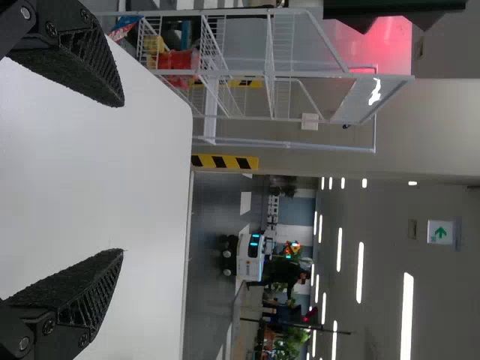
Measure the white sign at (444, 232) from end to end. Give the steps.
Physical span ≈ 24.2 cm
Edges: (428, 232), (454, 233)
Span in pixels = √((454 - 428)² + (233 - 232)²) = 26 px
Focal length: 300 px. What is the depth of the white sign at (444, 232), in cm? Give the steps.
Distance = focal length × physical span / span in pixels = 300 × 24.2 / 26 = 279.2 cm
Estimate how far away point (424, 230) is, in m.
3.492
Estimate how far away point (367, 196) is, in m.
5.970
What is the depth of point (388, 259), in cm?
460.5
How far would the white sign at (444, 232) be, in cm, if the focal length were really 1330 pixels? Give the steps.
Distance = focal length × physical span / span in pixels = 1330 × 24.2 / 26 = 1237.9 cm
